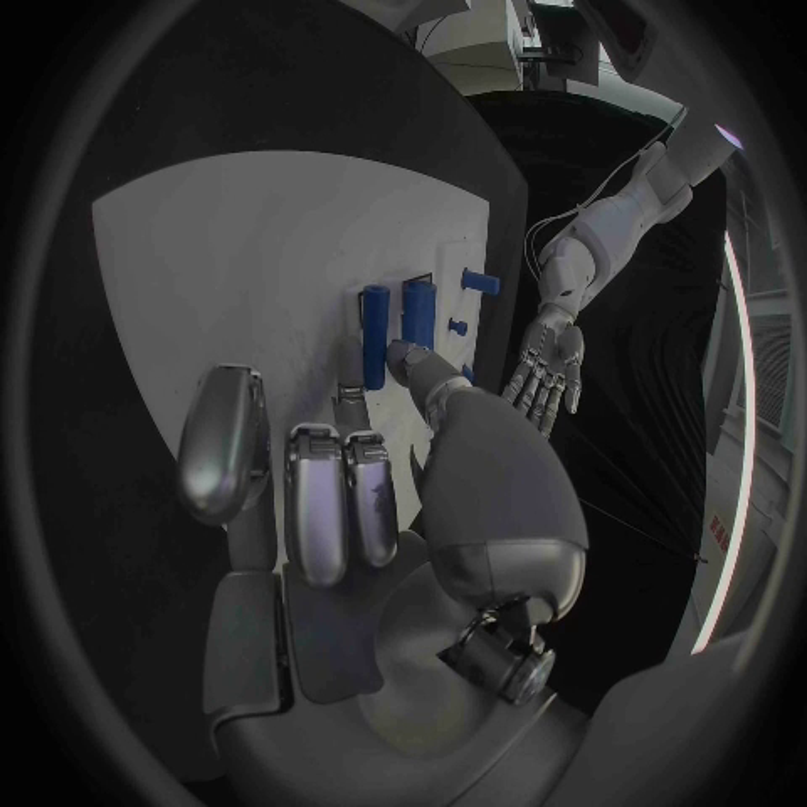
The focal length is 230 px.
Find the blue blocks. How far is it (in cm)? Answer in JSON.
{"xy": [417, 311], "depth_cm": 16.7}
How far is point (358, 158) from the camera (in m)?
0.114
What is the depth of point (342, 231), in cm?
12.5
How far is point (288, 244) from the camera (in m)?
0.101
